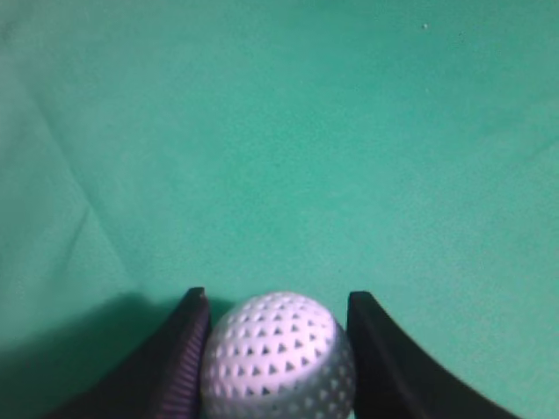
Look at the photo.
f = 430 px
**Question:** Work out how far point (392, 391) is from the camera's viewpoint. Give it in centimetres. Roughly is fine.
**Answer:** about 8 centimetres

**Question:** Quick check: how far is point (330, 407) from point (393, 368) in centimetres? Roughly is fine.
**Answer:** about 2 centimetres

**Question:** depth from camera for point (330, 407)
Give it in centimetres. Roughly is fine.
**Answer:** about 9 centimetres

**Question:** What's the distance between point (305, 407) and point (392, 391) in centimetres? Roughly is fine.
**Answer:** about 2 centimetres

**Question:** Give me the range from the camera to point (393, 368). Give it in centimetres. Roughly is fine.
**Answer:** about 8 centimetres

